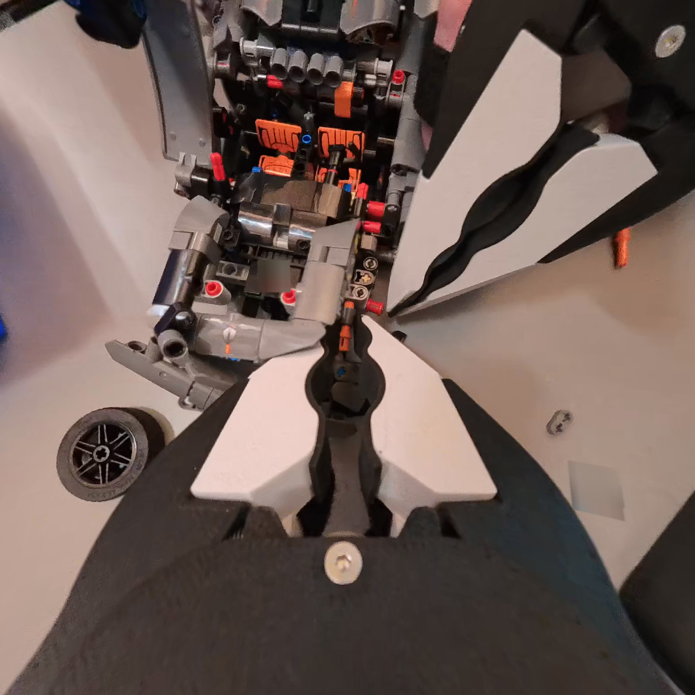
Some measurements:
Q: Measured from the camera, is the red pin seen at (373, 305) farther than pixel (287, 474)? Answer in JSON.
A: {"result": true}
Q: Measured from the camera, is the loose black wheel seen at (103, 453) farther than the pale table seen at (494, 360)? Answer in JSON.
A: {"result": false}
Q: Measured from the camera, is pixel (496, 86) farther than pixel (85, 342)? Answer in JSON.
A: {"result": false}
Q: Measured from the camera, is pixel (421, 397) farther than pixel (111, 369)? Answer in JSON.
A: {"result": false}
